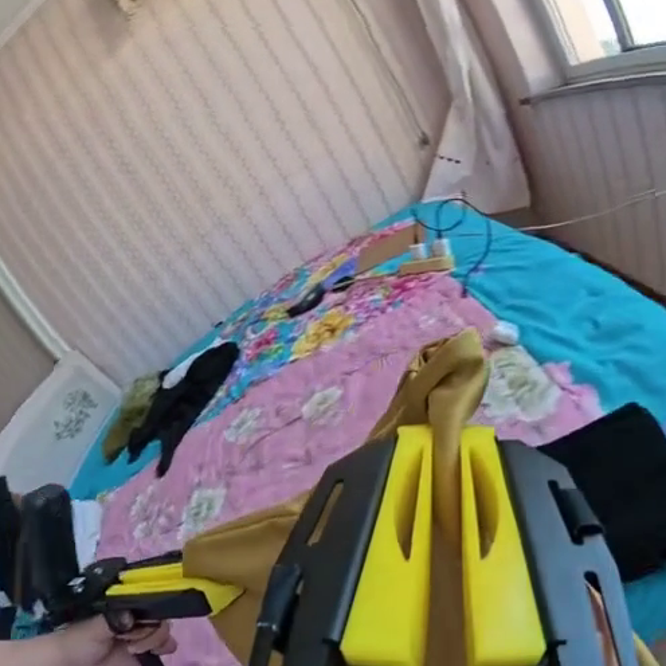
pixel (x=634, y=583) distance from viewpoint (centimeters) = 21.4
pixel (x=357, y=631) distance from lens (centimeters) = 5.2
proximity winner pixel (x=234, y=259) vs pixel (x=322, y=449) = pixel (x=322, y=449)
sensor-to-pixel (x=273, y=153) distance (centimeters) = 195.9
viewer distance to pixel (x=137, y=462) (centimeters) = 133.9
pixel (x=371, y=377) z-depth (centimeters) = 80.1
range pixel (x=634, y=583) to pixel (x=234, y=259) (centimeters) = 223.6
